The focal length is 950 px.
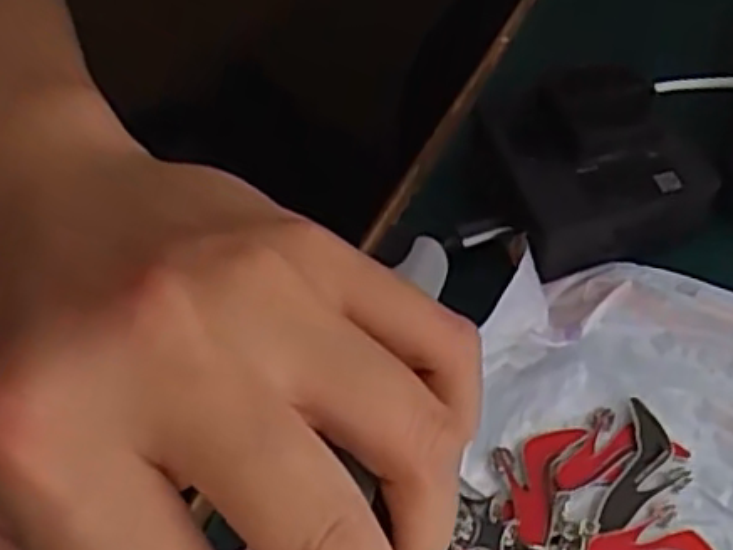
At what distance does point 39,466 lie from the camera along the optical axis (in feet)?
0.50

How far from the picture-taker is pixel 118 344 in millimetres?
156

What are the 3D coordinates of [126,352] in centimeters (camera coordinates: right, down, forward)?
(-3.5, 1.2, 15.6)

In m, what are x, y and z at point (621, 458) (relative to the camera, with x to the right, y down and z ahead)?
(0.085, 0.061, 0.308)

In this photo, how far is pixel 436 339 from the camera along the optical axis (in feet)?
0.62

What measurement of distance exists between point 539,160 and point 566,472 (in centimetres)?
11.7

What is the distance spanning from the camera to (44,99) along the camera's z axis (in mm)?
228

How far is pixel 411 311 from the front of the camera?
0.616ft

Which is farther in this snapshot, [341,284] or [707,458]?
[707,458]

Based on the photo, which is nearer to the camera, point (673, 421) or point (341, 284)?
point (341, 284)

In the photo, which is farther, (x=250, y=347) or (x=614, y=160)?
(x=614, y=160)

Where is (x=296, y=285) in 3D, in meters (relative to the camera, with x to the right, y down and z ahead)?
(-0.012, 0.002, 0.175)

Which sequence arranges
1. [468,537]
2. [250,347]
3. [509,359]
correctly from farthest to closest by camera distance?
[509,359] → [468,537] → [250,347]

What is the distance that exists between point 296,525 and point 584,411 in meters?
0.19

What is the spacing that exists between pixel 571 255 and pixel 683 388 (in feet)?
0.21

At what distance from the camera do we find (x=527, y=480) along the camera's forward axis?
0.30 m

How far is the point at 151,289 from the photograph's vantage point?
161mm

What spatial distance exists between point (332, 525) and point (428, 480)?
0.02 meters

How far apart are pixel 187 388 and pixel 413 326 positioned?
0.05 meters

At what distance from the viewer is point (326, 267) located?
0.600 feet

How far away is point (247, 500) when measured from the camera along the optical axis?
15.7 centimetres

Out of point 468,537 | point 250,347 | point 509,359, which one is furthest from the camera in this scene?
point 509,359
